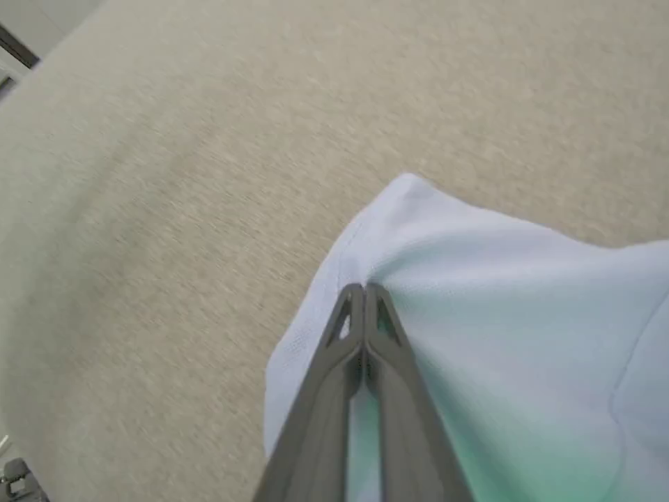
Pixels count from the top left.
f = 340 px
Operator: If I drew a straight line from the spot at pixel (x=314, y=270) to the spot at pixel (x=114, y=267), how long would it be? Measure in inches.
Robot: 4.3 inches
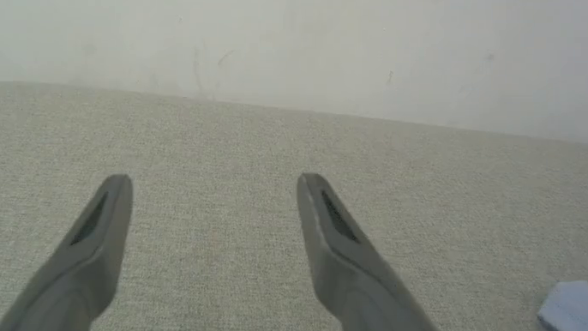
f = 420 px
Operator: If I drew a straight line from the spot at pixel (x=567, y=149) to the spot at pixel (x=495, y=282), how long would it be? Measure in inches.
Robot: 10.0 inches
